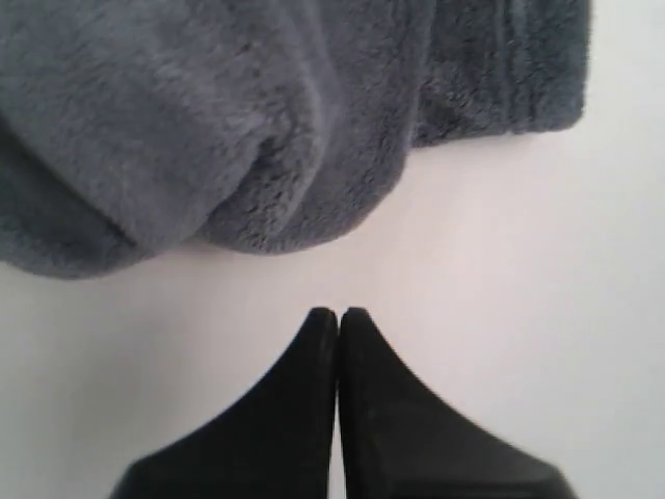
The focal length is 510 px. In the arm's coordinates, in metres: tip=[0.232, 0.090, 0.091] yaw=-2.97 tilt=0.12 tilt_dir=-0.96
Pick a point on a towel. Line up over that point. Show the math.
Towel: at (247, 125)
Where the gripper would land: (343, 250)
Error right in the image ≈ -0.023 m
Error up in the image ≈ 0.057 m
Image right, in the arm's axes = (cos(yaw), sin(yaw)) = (cos(-2.97), sin(-2.97)) = (-0.985, -0.171)
Image up, in the arm's axes = (-sin(yaw), cos(yaw)) = (0.171, -0.985)
Move = error right × image right + error up × image up = -0.023 × (-0.985, -0.171) + 0.057 × (0.171, -0.985) = (0.032, -0.052) m
Target = tip + move = (0.232, 0.090) + (0.032, -0.052) = (0.264, 0.038) m
Distance to move = √(0.032² + (-0.052)²) = 0.061 m
Lined up before the move (within 0.02 m)? 0.061 ≥ 0.02, so no
